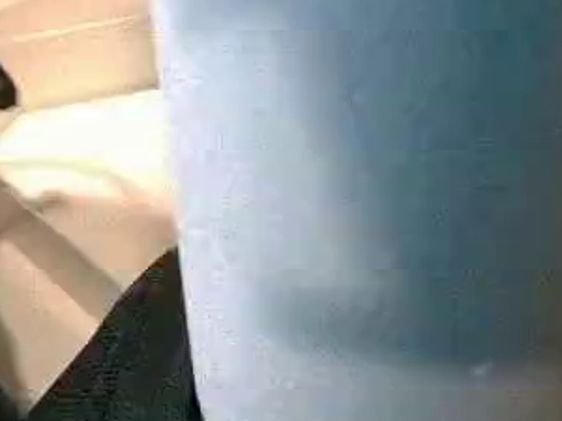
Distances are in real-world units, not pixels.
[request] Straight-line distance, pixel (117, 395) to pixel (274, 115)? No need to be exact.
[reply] about 0.04 m
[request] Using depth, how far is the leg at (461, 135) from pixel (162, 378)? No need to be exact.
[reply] about 0.04 m
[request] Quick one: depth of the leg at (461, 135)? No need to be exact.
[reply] about 0.04 m
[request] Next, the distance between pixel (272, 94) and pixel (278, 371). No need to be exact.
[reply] about 0.02 m
